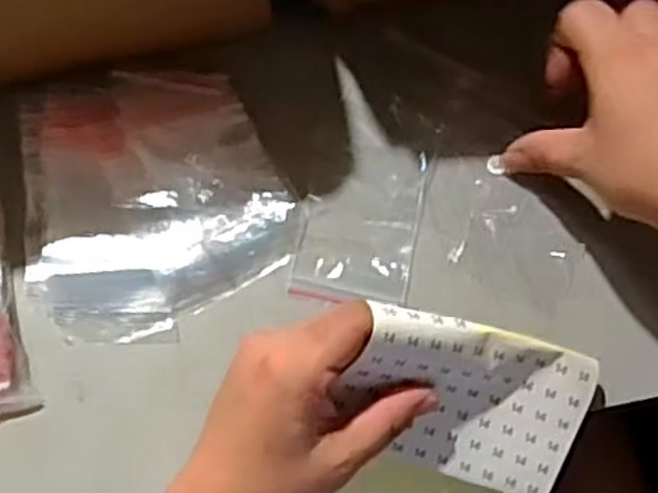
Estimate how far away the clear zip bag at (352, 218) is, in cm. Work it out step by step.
Endpoints: (371, 148), (371, 300)
True size ≈ 7.9 cm
Size in the image = 300 - 148 = 152 px
Focal length ≈ 840 px
Distance from the camera = focal length * true size / size in the image = 840 * 7.9 / 152 = 43.7 cm
